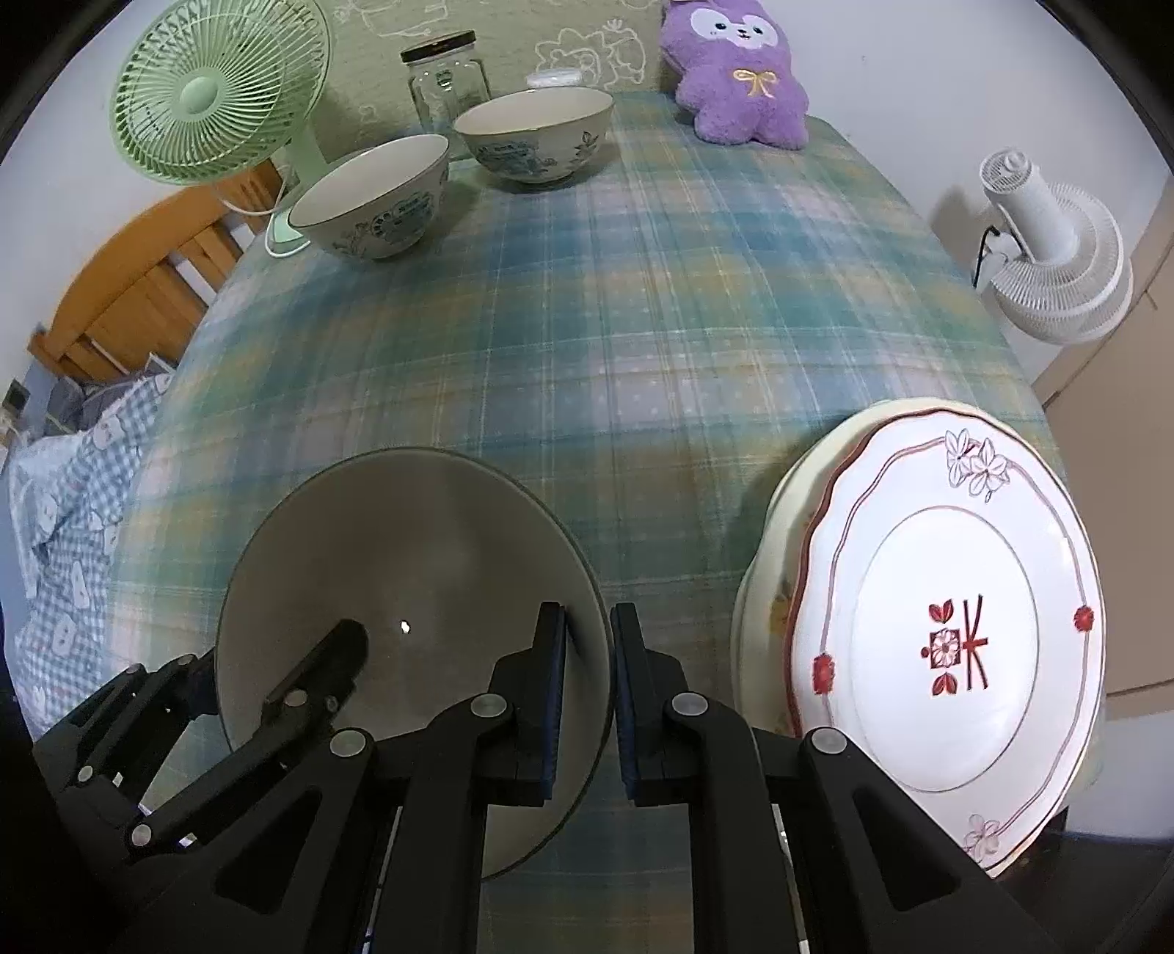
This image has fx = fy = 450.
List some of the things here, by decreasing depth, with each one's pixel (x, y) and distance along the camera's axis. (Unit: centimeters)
1. white floral bowl: [544, 135], 22.7 cm
2. white floral bowl: [381, 201], 20.7 cm
3. white plate: [447, 564], 14.0 cm
4. white plate: [765, 591], 12.7 cm

